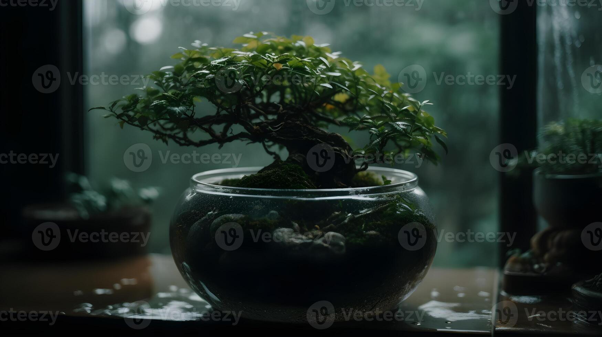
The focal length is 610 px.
Q: With the gripper opened to 7 centimetres, will the gnarled trunk fit between the fingers?
A: yes
Q: bigger one? the bonsai tree vs the glass bowl
A: the bonsai tree
